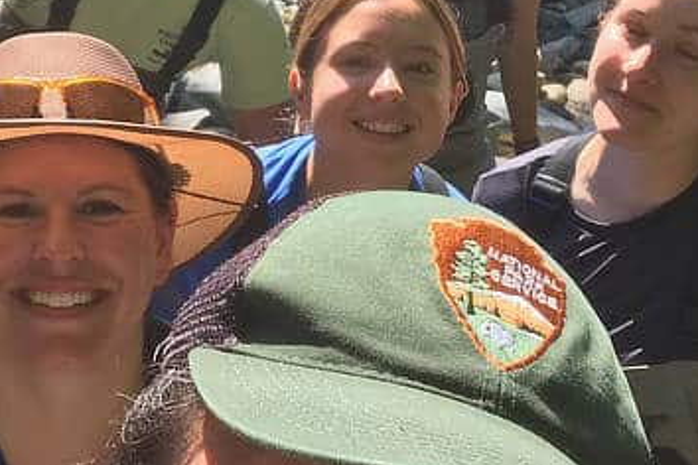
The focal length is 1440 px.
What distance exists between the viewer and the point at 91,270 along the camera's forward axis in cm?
209

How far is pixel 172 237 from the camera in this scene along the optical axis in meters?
2.33

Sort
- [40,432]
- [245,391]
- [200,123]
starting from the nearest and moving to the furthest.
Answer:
[245,391]
[40,432]
[200,123]

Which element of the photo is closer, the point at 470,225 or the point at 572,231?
the point at 470,225

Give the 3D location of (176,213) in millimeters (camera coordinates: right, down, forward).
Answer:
(-284, -31, 2358)

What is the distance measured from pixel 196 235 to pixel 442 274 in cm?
136

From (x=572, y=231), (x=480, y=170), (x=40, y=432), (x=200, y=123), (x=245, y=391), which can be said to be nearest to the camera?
(x=245, y=391)

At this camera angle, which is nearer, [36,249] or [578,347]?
[578,347]

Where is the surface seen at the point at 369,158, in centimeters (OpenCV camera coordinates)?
(4, -15, 290)

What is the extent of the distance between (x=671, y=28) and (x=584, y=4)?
29.3 ft

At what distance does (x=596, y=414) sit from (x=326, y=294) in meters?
0.24

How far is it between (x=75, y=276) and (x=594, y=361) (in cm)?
109

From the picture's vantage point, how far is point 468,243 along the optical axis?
3.85 ft

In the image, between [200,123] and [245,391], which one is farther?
[200,123]

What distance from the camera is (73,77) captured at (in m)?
2.22

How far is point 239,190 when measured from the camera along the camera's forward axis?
8.02ft

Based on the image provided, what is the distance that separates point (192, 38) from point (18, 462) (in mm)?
2078

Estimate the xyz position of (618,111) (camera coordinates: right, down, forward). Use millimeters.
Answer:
(501, -225, 2706)

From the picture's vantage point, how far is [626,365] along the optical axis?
8.25ft

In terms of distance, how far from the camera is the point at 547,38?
10.5 meters

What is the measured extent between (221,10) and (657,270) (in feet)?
5.81

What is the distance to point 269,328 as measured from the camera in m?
1.15

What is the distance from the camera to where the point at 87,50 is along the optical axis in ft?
7.64
